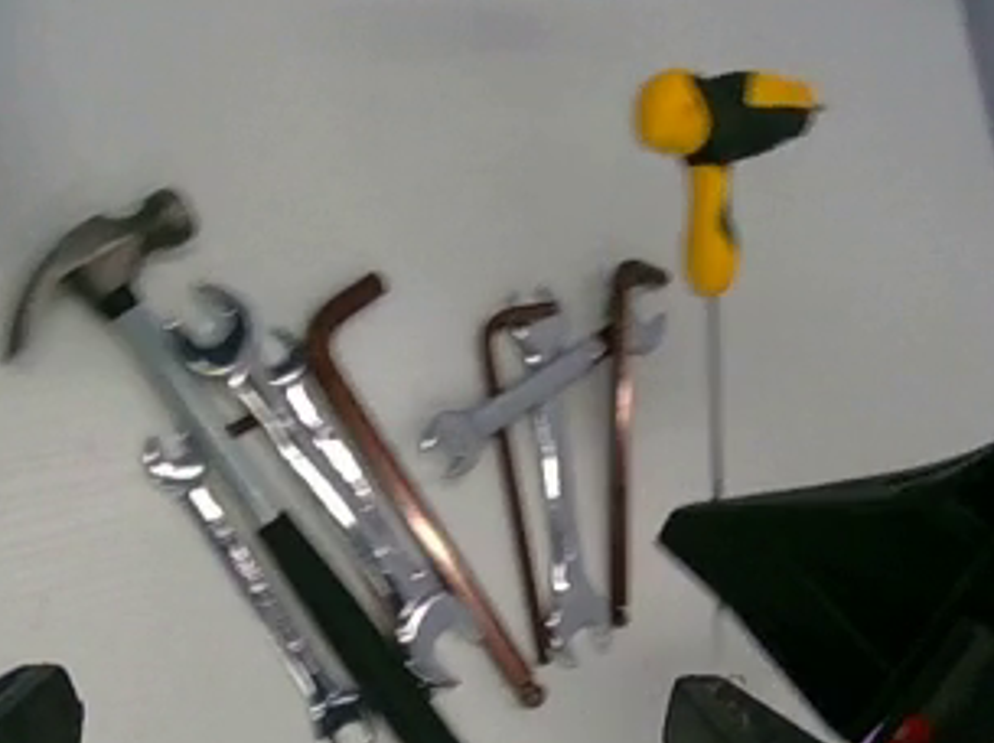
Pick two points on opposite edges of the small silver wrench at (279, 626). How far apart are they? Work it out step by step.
True size ≈ 12.2 cm
Opposite edges: (161, 437), (343, 730)
Size in the image = √((343 − 161)² + (730 − 437)²) = 345 px
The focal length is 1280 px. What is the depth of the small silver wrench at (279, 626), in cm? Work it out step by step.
Distance from the camera = focal length × true size ÷ size in the image = 1280 × 12.2 ÷ 345 = 45.3 cm
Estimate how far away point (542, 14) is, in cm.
54.6
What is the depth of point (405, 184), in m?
0.499
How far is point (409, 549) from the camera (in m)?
0.482
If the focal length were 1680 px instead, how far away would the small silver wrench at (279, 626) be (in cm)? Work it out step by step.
Distance from the camera = focal length × true size ÷ size in the image = 1680 × 12.2 ÷ 345 = 59.4 cm
